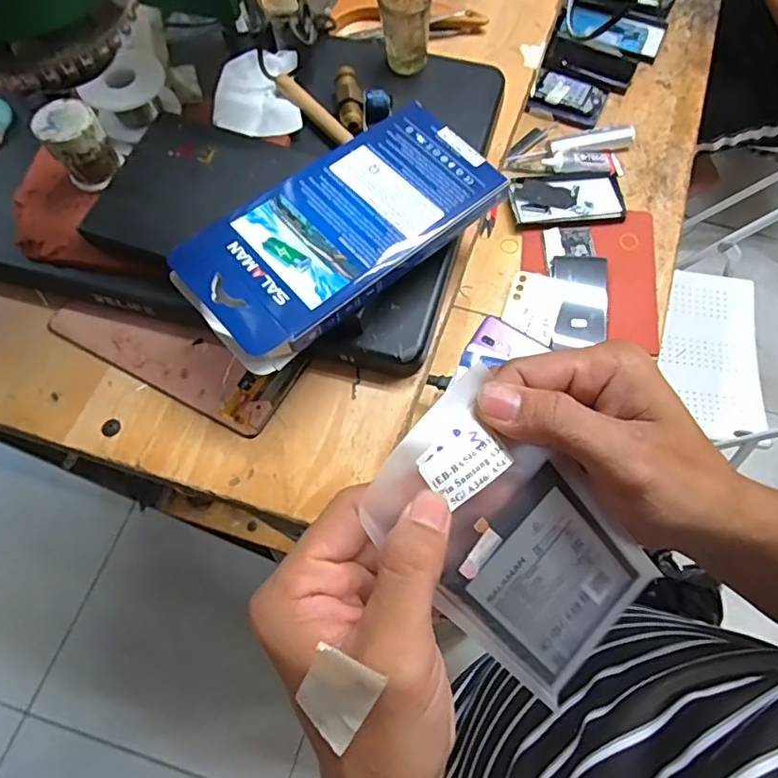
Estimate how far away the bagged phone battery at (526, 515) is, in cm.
23.6
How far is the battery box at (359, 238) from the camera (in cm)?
31.7
